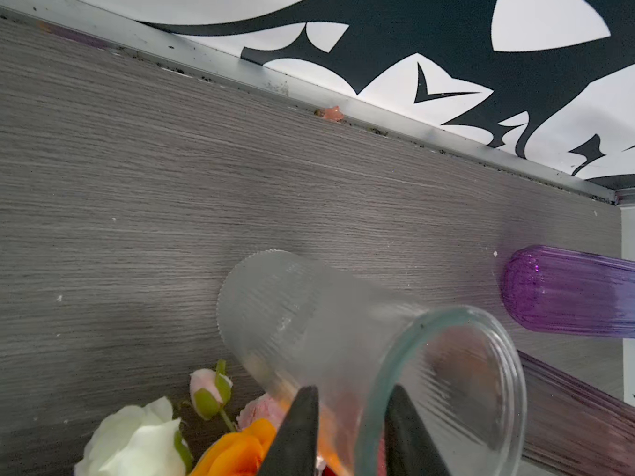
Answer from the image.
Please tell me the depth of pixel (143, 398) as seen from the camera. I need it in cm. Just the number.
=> 24
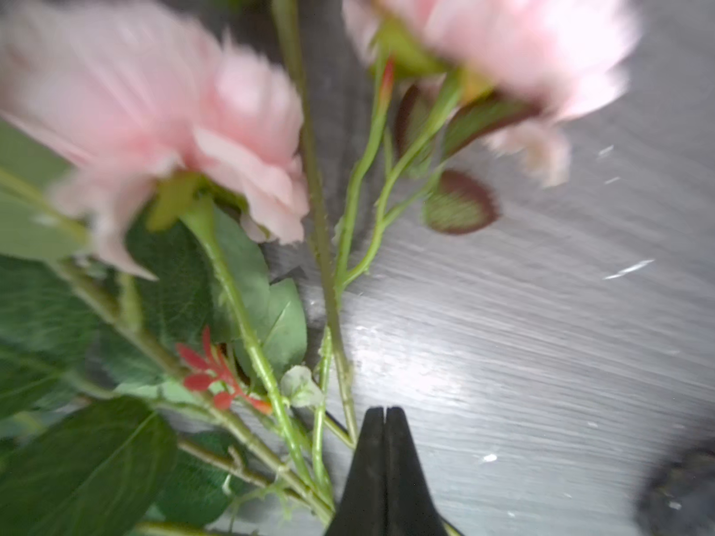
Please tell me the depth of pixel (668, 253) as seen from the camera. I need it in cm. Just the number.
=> 13
